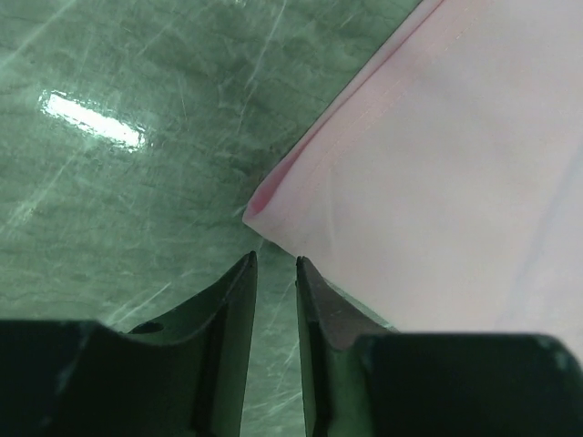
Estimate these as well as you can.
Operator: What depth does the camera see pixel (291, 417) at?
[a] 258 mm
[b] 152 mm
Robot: a
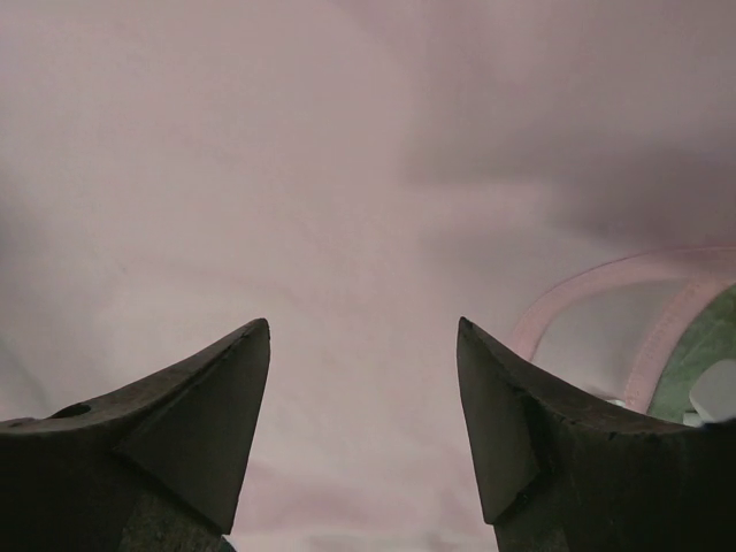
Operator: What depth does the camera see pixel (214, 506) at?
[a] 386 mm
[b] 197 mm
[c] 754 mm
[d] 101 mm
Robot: d
